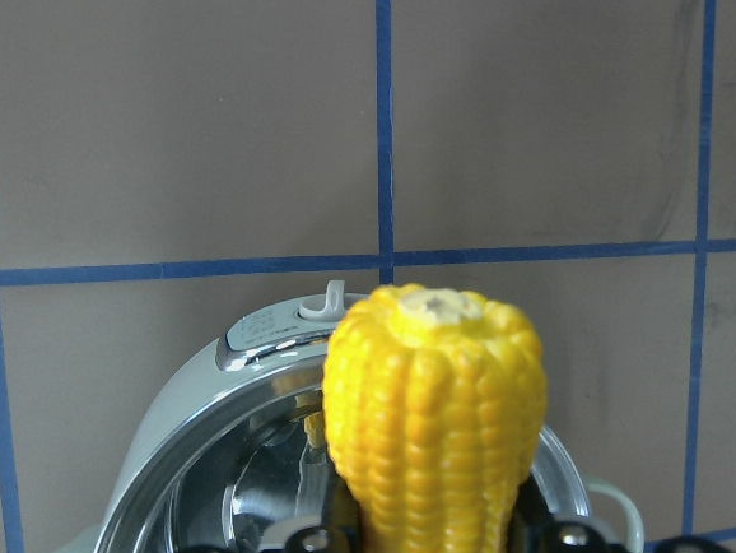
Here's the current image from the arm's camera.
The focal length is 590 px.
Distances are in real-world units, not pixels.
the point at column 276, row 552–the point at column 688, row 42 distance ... 17.6 inches.
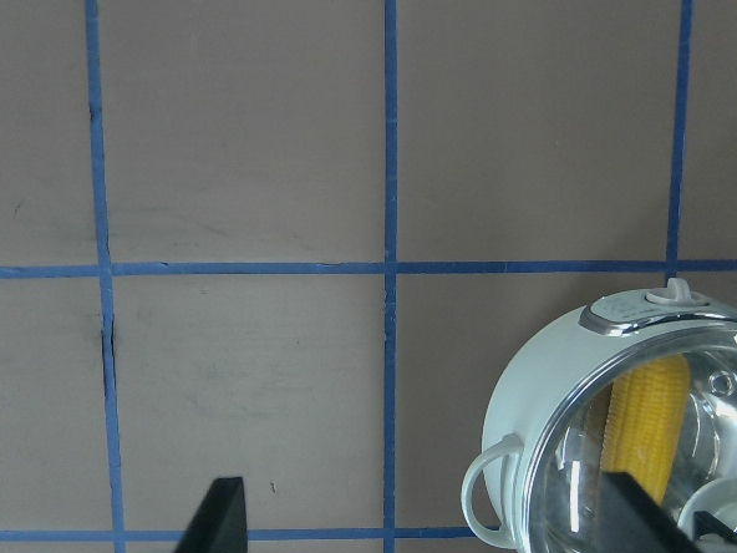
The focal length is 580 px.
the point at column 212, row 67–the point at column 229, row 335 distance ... 8.7 inches.
